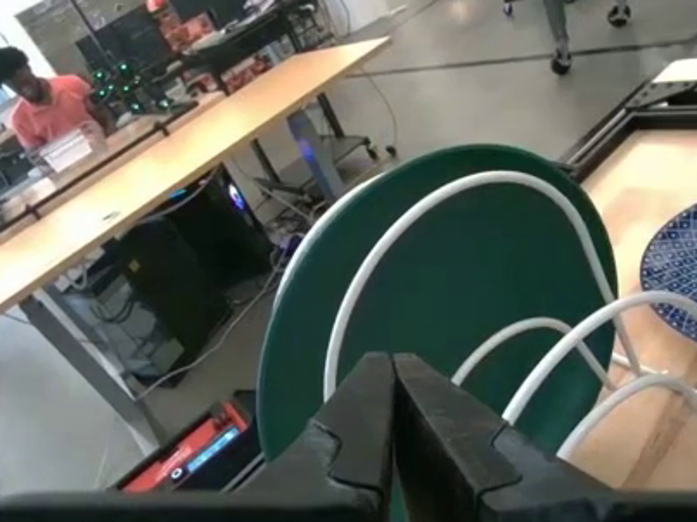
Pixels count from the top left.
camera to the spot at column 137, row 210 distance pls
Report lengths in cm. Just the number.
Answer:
164.9
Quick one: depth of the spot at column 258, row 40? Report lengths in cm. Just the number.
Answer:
276.8
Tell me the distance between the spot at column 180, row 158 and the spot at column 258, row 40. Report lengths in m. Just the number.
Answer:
1.151
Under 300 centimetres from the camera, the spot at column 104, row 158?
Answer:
yes
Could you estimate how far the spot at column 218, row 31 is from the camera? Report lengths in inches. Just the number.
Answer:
109.4
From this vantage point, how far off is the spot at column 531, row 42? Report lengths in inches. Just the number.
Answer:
141.1
